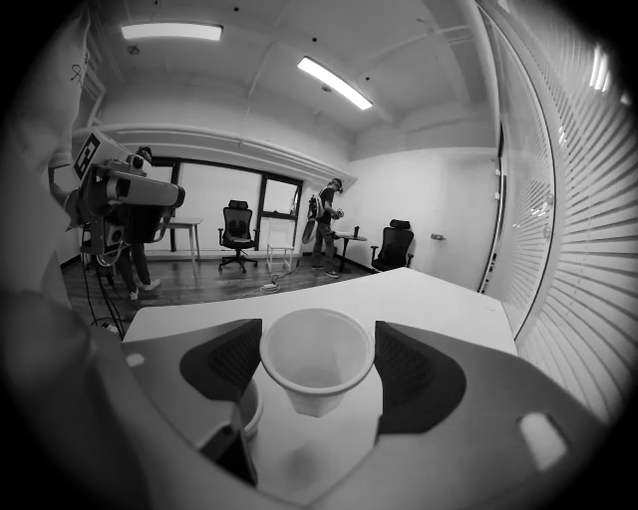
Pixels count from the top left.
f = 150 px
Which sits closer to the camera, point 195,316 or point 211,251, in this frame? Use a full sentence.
Point 195,316 and point 211,251 differ in depth, and the closer of them is point 195,316.
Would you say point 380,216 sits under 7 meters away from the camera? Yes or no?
Yes.
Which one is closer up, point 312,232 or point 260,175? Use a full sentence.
The nearer to the camera, of point 312,232 and point 260,175, is point 312,232.
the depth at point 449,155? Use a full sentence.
The distance between the lens and point 449,155 is 1.83 meters.
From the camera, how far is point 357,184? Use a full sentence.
Point 357,184 is at a depth of 3.52 meters.
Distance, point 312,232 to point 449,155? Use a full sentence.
Measured in 3D, the distance from point 312,232 to point 449,155 is 2.75 meters.
